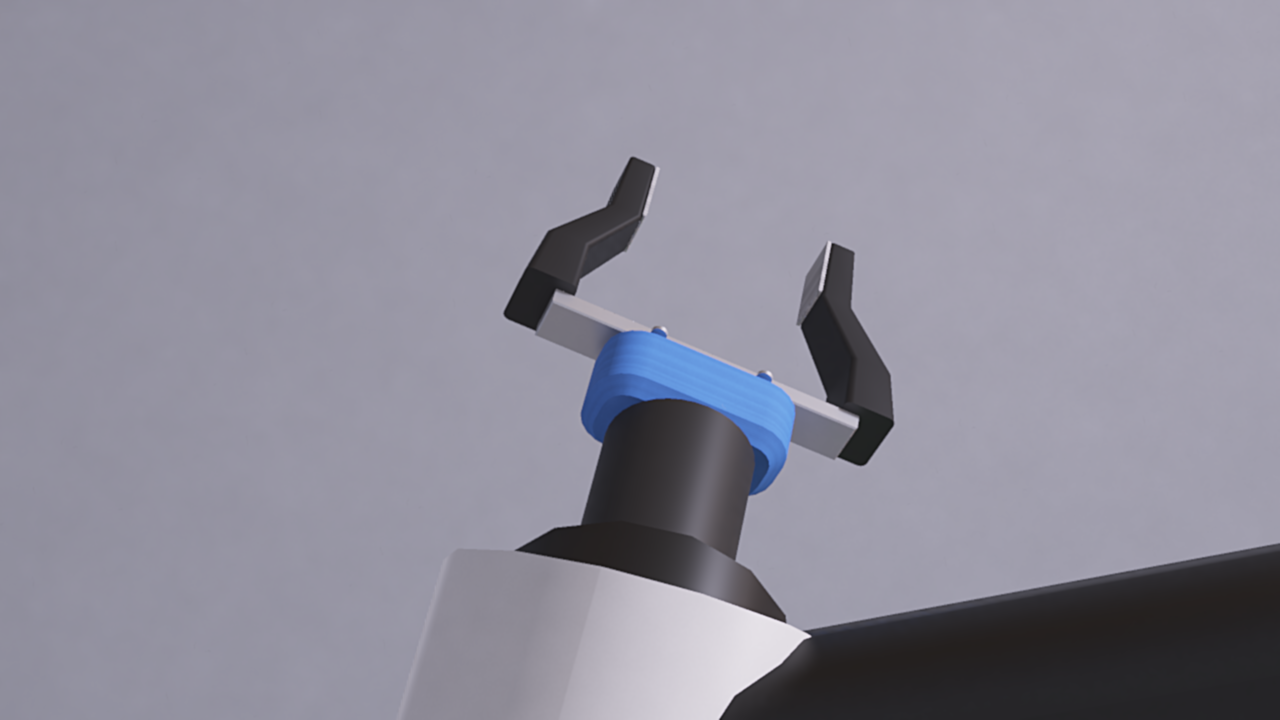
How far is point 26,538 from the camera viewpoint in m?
1.899

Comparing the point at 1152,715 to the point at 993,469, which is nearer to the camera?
the point at 1152,715

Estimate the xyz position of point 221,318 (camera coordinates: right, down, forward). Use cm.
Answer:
(-34.6, -3.4, 194.8)

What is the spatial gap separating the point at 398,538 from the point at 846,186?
47.5cm

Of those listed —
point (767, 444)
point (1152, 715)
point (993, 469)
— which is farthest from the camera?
point (993, 469)

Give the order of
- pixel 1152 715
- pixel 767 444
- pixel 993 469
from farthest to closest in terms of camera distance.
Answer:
1. pixel 993 469
2. pixel 767 444
3. pixel 1152 715

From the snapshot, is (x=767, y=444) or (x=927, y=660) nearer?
(x=927, y=660)

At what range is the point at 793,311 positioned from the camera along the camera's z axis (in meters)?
1.950

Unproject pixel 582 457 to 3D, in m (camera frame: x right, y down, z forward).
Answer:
(-0.047, 0.079, 1.917)

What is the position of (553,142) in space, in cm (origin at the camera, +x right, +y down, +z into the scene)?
(-7.3, -18.4, 198.8)

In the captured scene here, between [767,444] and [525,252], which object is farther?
[525,252]

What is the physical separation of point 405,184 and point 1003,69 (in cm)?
51.7

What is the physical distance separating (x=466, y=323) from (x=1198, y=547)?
62.3 cm

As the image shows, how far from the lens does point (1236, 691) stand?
50.5cm

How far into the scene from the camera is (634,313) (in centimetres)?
194.9

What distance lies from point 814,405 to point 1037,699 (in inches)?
7.73

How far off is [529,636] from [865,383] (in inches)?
7.81

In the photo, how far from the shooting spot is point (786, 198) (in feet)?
6.482

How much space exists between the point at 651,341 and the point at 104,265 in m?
1.356

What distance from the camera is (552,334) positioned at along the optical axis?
69.8cm

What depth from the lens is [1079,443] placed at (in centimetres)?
192.1

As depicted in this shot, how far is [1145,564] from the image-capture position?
1.895m

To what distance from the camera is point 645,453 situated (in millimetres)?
650
